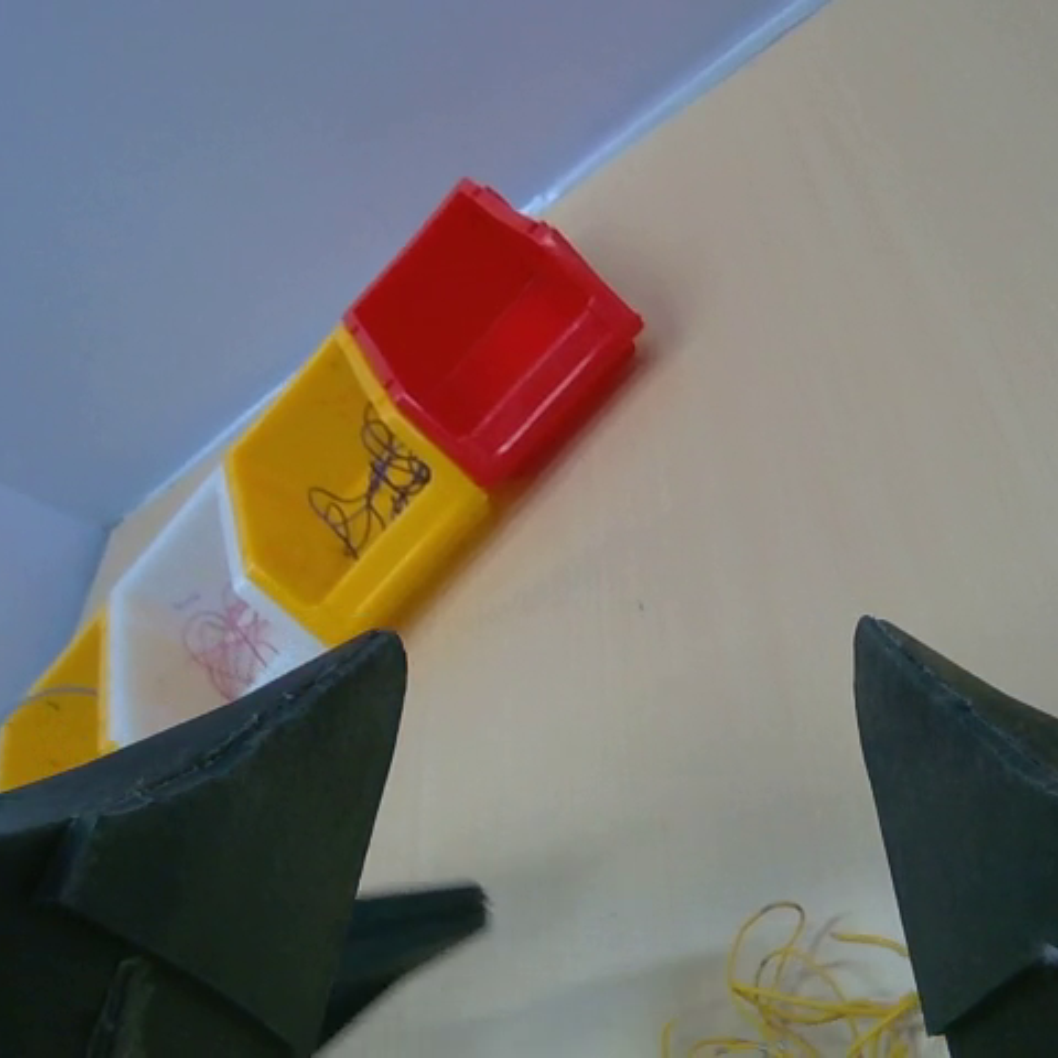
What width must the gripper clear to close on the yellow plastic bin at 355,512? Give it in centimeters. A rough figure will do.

12 centimeters

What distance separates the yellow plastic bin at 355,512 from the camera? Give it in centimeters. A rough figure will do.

57 centimeters

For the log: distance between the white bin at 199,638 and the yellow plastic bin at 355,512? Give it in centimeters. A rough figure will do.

14 centimeters

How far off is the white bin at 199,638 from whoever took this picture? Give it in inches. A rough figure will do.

23 inches

